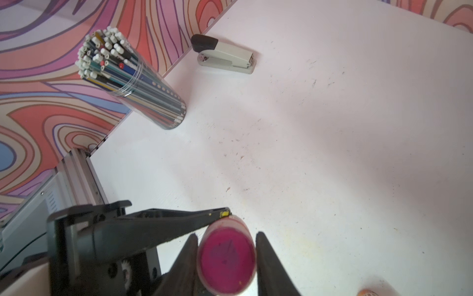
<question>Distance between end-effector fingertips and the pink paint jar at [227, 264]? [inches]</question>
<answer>0.5</answer>
